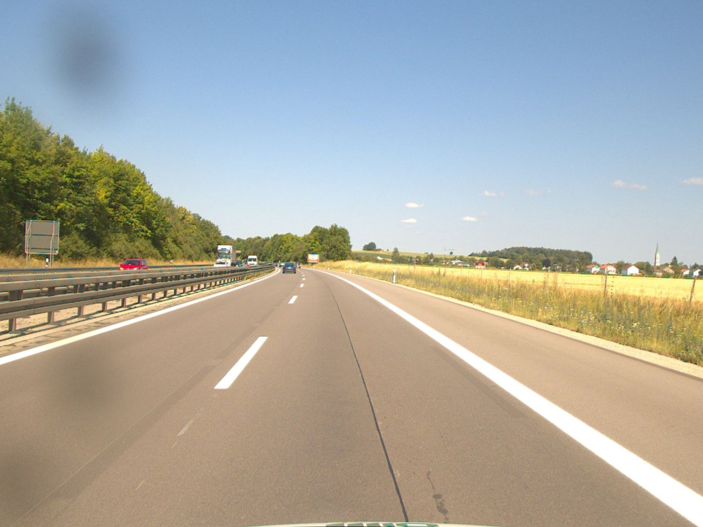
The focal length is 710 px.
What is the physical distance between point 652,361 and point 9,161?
62.1 meters

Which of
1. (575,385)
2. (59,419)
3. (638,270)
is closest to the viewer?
(59,419)

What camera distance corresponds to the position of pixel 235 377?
9.35 meters

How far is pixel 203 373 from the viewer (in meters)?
9.60

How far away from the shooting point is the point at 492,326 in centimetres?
1696

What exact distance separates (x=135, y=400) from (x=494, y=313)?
15.0 metres

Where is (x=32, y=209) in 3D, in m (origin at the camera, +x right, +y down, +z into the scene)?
(-30.90, -4.97, 68.38)

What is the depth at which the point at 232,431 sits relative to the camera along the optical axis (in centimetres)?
630

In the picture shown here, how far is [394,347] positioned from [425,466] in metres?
7.36

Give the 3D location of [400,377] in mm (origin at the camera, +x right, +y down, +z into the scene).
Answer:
(642, 1433, 9361)

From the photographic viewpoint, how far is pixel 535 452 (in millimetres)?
5713

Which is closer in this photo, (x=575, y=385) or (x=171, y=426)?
(x=171, y=426)

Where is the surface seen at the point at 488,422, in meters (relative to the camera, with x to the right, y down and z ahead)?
(1.32, 1.46, 6.86)

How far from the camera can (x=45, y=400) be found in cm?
767

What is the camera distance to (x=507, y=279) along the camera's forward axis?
120 feet

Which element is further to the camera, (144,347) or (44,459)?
(144,347)

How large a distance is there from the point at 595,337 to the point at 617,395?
23.0 ft

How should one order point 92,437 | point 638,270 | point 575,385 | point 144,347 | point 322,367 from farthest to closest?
point 638,270, point 144,347, point 322,367, point 575,385, point 92,437

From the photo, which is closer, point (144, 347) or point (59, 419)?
point (59, 419)

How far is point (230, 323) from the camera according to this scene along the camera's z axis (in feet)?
56.1

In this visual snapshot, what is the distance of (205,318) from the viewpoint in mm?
18474

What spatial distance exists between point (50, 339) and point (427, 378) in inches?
312

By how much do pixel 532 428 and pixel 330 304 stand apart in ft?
61.7
